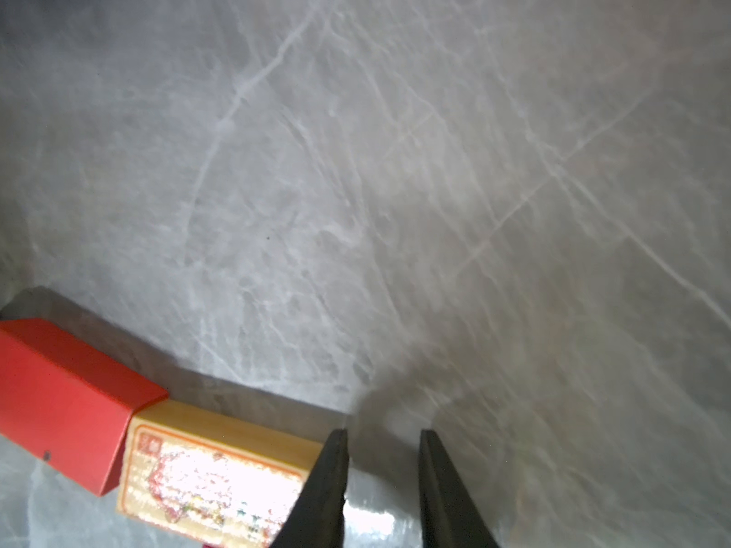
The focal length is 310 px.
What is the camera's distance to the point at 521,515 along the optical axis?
9.2 cm

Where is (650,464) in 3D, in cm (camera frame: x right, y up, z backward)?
(8.4, -5.2, -8.6)

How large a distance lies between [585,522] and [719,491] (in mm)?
38

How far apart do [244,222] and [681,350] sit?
14.2 cm

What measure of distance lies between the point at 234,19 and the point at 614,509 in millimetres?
194

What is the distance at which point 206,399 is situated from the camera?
0.368ft

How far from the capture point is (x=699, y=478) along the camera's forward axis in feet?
0.275

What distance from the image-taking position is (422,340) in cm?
9.9

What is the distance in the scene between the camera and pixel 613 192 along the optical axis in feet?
0.291

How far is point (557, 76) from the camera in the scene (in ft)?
0.302

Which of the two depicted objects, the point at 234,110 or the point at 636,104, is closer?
the point at 636,104

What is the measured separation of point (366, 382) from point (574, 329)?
67mm

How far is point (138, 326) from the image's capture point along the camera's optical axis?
0.385ft

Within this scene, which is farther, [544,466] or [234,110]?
[234,110]

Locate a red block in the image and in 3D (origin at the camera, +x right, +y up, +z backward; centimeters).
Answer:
[51, 394], at (-10.2, -3.7, -10.7)

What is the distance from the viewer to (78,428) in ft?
0.343

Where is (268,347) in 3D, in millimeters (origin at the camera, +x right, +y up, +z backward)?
(-33, -23, -108)
